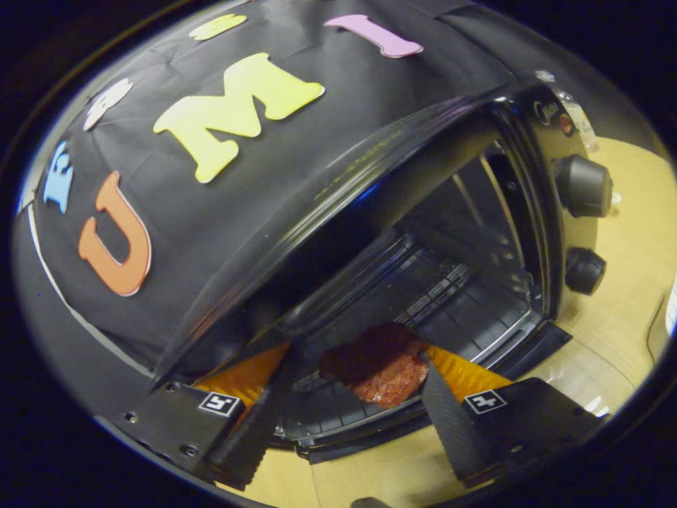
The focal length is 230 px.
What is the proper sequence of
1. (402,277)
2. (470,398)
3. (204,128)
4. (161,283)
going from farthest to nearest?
(161,283)
(204,128)
(402,277)
(470,398)

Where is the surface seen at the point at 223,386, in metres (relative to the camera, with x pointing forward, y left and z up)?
(0.081, 0.058, -0.073)

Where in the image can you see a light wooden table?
(630, 233)

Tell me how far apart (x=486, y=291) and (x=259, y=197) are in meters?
0.392

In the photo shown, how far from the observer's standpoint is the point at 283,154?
1.260 feet

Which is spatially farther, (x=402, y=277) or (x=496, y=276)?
(x=402, y=277)

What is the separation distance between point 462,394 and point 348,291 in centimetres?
21.3

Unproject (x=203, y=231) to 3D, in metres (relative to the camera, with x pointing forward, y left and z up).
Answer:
(0.390, 0.268, 0.053)

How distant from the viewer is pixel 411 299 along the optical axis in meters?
0.207

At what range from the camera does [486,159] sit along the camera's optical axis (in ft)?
0.241

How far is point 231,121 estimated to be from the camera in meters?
0.351

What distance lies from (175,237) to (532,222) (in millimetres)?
525

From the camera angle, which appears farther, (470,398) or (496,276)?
(496,276)

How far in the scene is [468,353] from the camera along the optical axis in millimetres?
125

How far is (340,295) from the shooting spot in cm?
27.9

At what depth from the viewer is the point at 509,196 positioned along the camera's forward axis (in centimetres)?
7.8

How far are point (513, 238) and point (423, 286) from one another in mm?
124

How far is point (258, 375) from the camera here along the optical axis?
0.332 feet
